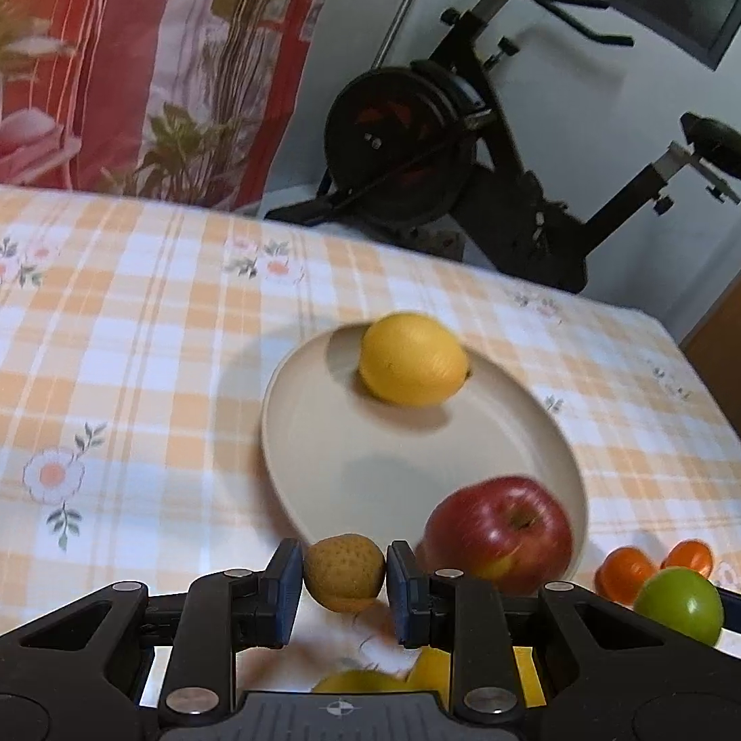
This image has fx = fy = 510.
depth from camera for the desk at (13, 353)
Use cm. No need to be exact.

From the viewpoint of this photo, the desk at (13, 353) is 25 cm away.

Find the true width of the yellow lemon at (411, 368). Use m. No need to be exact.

In reality, the yellow lemon at (411, 368) is 0.07 m wide.

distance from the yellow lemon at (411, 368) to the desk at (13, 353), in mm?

The estimated distance from the desk at (13, 353) to the yellow lemon at (411, 368) is 229 mm.

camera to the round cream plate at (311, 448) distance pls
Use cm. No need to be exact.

The round cream plate at (311, 448) sits 27 cm from the camera.

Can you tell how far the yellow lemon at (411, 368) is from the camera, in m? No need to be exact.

Relative to the camera, the yellow lemon at (411, 368) sits at a depth of 0.27 m.

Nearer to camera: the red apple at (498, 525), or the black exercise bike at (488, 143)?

Weighing the red apple at (498, 525) against the black exercise bike at (488, 143) for camera distance, the nearer is the red apple.

